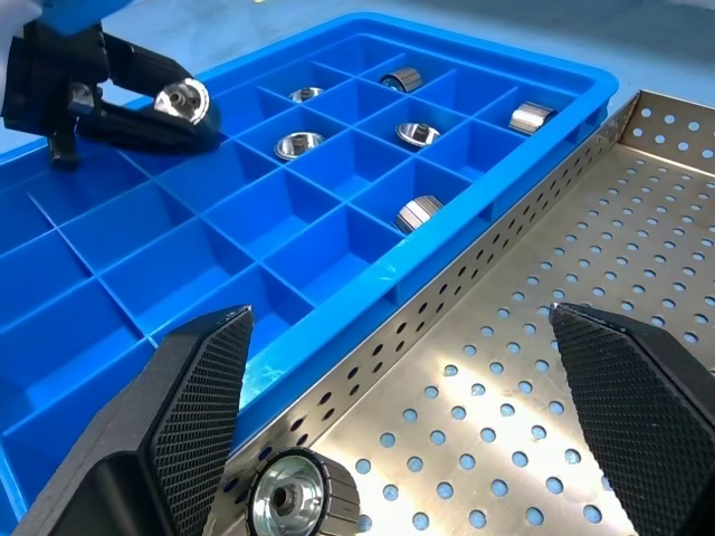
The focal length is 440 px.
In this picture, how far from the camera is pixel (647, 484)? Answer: ~6.9 centimetres
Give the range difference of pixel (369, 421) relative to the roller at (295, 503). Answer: ~4.8 centimetres
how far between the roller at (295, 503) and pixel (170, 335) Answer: ~10.2 centimetres
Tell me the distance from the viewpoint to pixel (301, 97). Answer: ~34.6 centimetres
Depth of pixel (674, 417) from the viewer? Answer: ~6.4 centimetres
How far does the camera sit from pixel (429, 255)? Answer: ~18.9 centimetres
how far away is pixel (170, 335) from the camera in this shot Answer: ~7.9 centimetres
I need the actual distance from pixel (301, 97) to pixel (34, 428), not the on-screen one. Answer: ~27.8 centimetres
